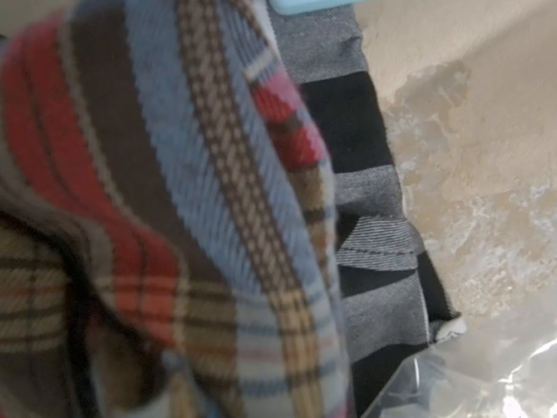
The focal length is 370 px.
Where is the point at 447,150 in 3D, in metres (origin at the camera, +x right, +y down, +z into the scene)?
(0.086, -0.028, 0.181)

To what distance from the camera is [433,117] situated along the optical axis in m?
0.182

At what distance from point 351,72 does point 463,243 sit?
0.319 ft

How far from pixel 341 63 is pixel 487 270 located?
121 mm

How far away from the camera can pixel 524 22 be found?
17.4cm

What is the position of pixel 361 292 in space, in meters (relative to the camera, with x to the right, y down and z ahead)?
(0.036, 0.034, 0.157)

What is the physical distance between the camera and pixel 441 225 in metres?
0.183

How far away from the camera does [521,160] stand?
17.6cm

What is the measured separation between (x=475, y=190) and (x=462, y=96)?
4.5 centimetres

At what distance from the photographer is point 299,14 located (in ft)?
0.539

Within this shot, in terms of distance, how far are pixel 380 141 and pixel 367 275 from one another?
0.058 metres

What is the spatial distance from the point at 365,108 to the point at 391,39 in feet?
0.140

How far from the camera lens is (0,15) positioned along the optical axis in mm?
216

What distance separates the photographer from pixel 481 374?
182 millimetres

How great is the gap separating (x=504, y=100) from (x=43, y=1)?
0.790 ft

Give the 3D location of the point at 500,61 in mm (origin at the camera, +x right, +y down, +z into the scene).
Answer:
(110, -68, 176)

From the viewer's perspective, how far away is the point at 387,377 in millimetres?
170

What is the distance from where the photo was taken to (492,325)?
0.180 metres
